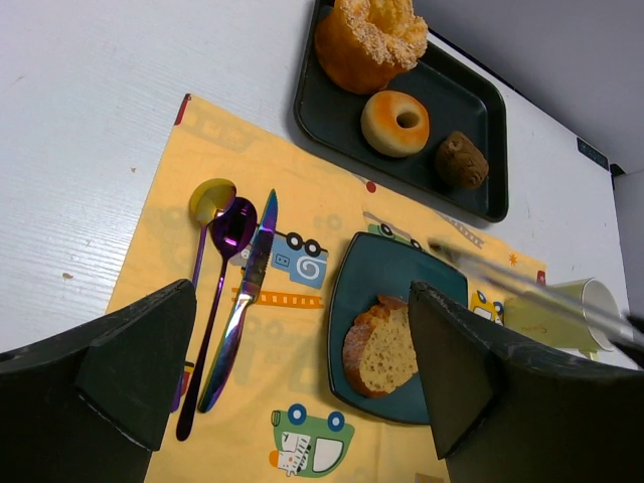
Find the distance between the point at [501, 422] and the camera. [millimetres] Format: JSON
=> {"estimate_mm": 74}
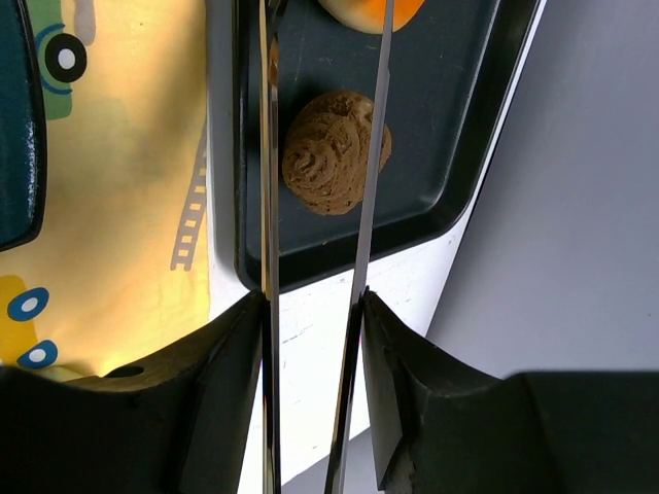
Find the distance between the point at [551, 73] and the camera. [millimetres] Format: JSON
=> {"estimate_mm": 382}
